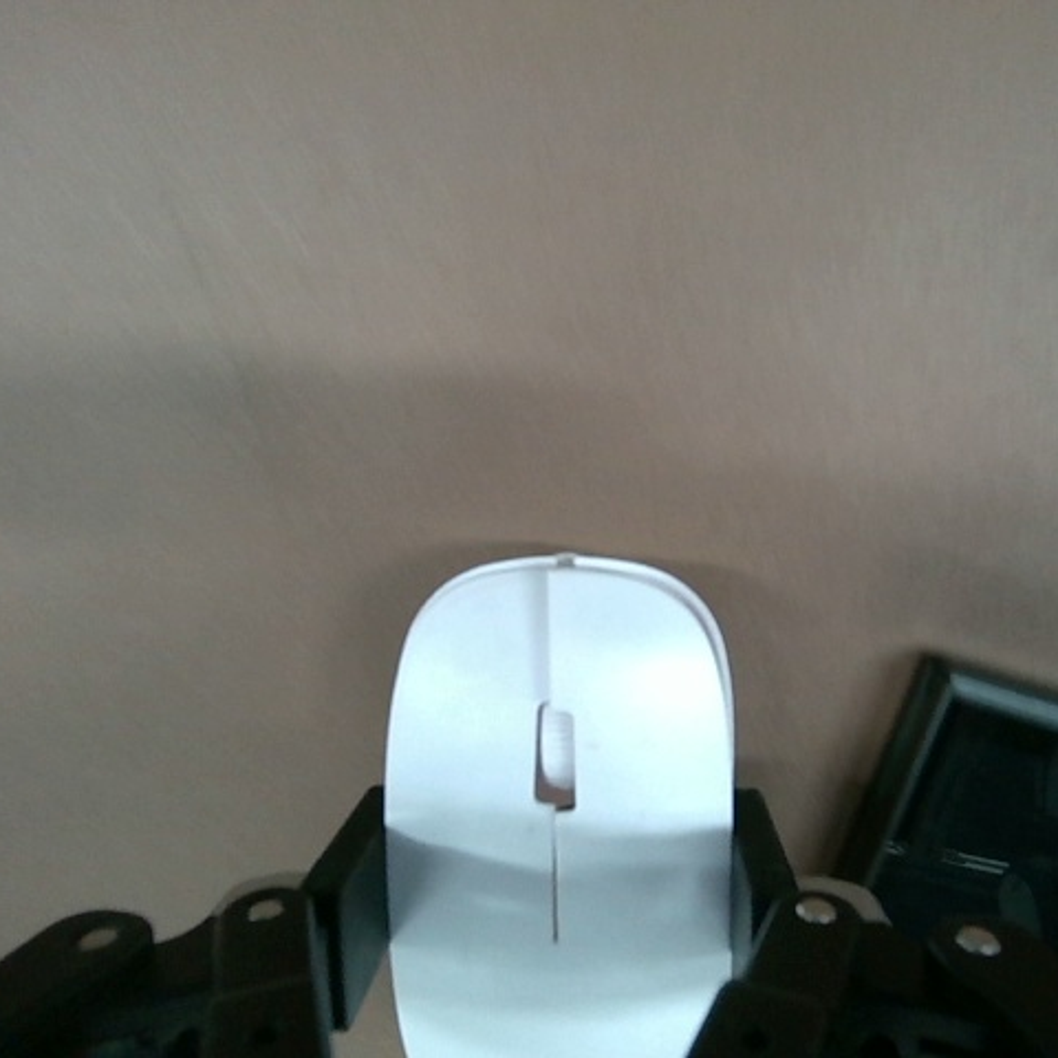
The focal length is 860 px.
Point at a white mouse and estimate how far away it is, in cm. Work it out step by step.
Pixel: (558, 750)
Edges: (386, 806), (730, 806)
Span in pixels = 730 − 386 = 344 px
True span ≈ 5.3 cm
Distance = focal length × true span ÷ span in pixels = 860 × 5.3 ÷ 344 = 13.2 cm
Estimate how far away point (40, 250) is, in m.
0.152
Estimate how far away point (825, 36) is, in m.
0.141
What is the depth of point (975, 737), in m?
0.152
